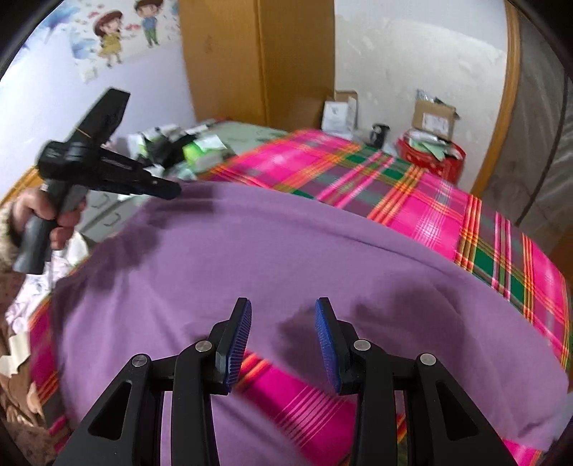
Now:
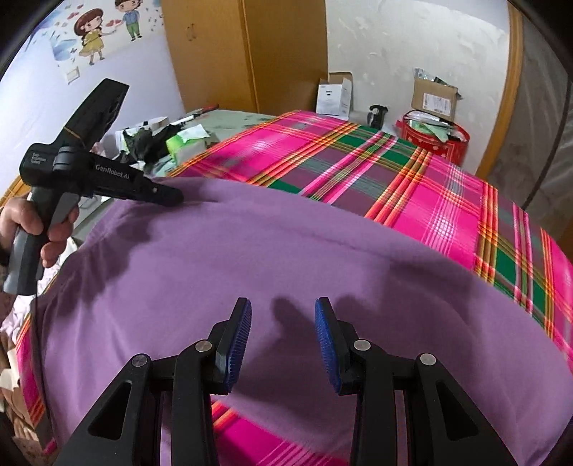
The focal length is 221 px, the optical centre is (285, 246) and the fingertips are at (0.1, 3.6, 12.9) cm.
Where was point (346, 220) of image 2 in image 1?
[348, 218]
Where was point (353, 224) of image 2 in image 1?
[354, 220]
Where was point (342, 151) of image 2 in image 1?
[347, 167]
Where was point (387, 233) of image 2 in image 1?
[382, 230]
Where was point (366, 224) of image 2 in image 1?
[366, 223]
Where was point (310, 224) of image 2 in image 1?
[313, 221]
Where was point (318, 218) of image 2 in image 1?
[321, 215]
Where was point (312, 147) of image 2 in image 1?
[321, 162]
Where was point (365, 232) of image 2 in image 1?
[365, 229]
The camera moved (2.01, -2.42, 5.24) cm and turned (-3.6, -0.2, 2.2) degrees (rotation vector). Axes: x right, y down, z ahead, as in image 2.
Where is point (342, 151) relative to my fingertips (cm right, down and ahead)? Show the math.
In image 1: (347, 167)
Lens distortion: small
With the camera's turn undone = (347, 167) rotated by (3.6, 0.2, -2.2) degrees = (346, 148)
Shift in x = 346 - 342 = 4 px, too small to triangulate
Estimated depth: about 29.4 cm
Right of the camera: about 8.4 cm
Down from the camera: about -13.9 cm
From the fingertips = (right, down, depth) - fingertips = (8.4, -13.9, 29.4) - (0.1, 3.6, 12.9) = (8.3, -17.5, 16.5) cm
Would closing now pinch that exact spot? no
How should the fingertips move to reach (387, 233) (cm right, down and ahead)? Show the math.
In image 1: (382, 230)
Lens distortion: small
With the camera's turn undone = (382, 230) rotated by (3.6, 0.2, -2.2) degrees = (383, 212)
Shift in y = 212 - 233 = -21 px
Pixels from centre = 212 - 246 = -34 px
Depth = (focal length * move down - pixels from centre * move ahead) / shift = (221 * (-2.42) - (-34) * 5.24) / (-21) = (-534.82 - (-178.16)) / (-21) = -356.66 / (-21) = 17.0 cm
Right of the camera: about 8.5 cm
Down from the camera: about -1.0 cm
From the fingertips = (right, down, depth) - fingertips = (8.5, -1.0, 17.0) - (0.1, 3.6, 12.9) = (8.4, -4.6, 4.1) cm
Would closing now pinch that exact spot? no
